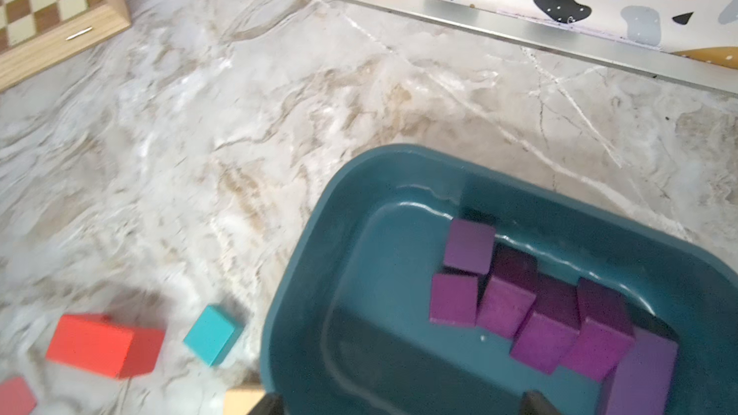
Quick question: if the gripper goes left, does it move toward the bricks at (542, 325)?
no
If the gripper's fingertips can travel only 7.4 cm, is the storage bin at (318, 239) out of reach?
yes
